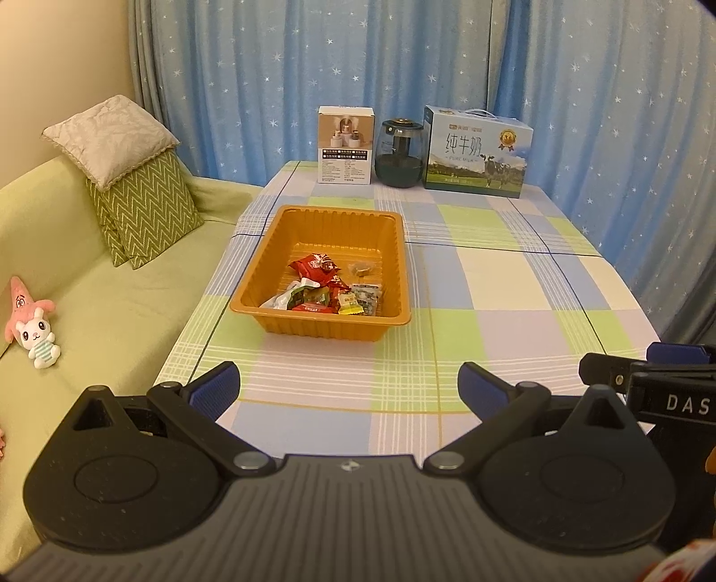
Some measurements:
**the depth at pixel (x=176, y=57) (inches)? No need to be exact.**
~42 in.

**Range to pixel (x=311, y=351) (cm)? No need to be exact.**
~41 cm.

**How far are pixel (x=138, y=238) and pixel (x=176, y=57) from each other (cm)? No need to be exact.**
~81 cm.

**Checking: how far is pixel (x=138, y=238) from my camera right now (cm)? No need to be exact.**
~105 cm.

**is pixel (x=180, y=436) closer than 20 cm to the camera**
Yes.

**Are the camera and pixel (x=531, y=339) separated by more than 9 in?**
Yes.

